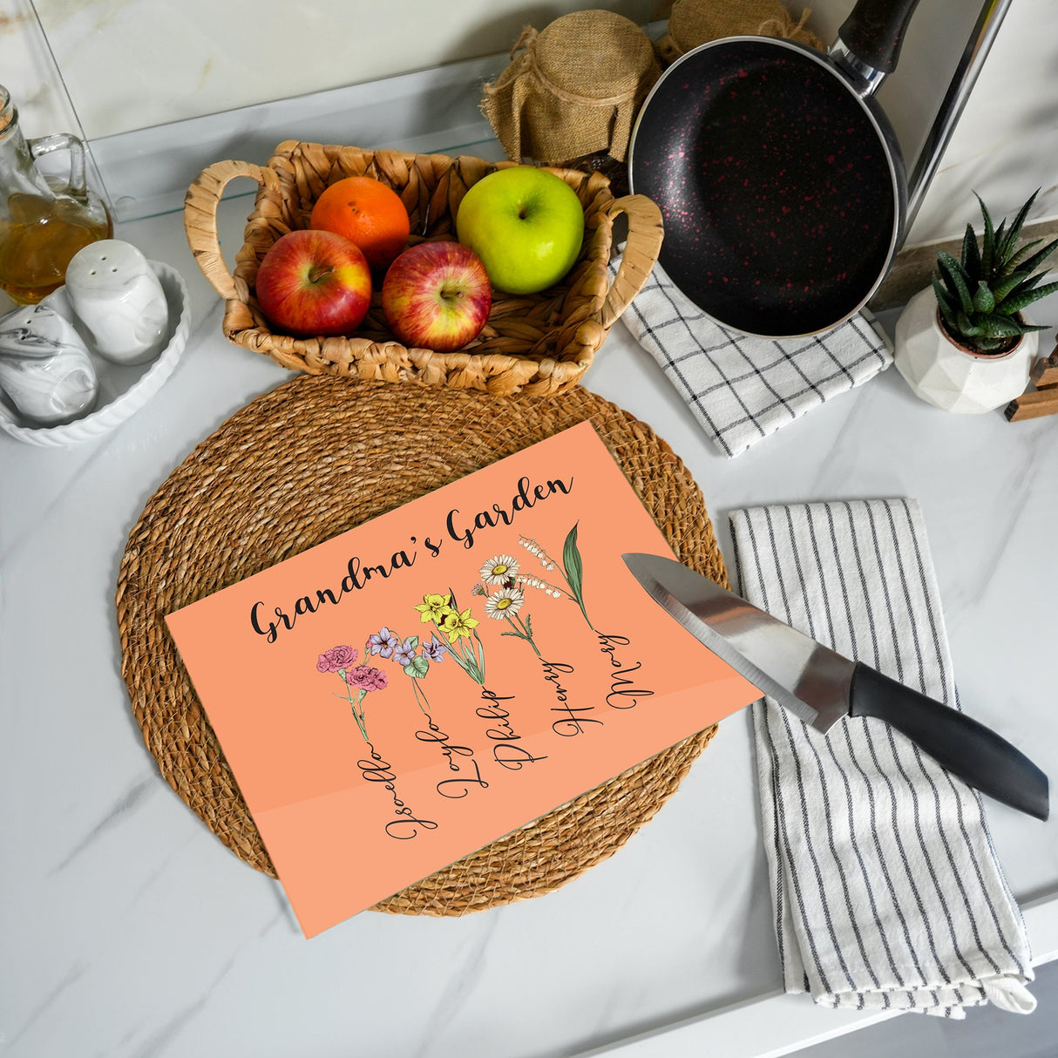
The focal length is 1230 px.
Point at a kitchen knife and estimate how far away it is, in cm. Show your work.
Pixel: (835, 681)
Edges: (626, 564), (1047, 799)
Apparent size = √((1047 − 626)² + (799 − 564)²) = 482 px
Physical size ≈ 29.2 cm
Distance from the camera = focal length × physical size ÷ apparent size = 1230 × 29.2 ÷ 482 = 74.5 cm
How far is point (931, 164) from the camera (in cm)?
80.7
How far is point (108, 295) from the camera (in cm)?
78.0
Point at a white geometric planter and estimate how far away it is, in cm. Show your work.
Pixel: (955, 363)
Edges: (894, 335), (1022, 393)
Apparent size = √((1022 − 894)² + (393 − 335)²) = 141 px
Physical size ≈ 9.6 cm
Distance from the camera = focal length × physical size ÷ apparent size = 1230 × 9.6 ÷ 141 = 83.7 cm
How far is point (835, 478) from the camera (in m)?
0.857
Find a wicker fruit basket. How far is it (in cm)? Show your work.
Pixel: (430, 200)
Edges: (188, 230), (628, 301)
Apparent size = √((628 − 188)² + (301 − 230)²) = 446 px
Physical size ≈ 29.5 cm
Distance from the camera = focal length × physical size ÷ apparent size = 1230 × 29.5 ÷ 446 = 81.4 cm
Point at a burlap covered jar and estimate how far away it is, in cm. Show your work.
Pixel: (573, 89)
Edges: (500, 139), (647, 36)
Apparent size = √((647 − 500)² + (139 − 36)²) = 179 px
Physical size ≈ 12.5 cm
Distance from the camera = focal length × physical size ÷ apparent size = 1230 × 12.5 ÷ 179 = 85.9 cm
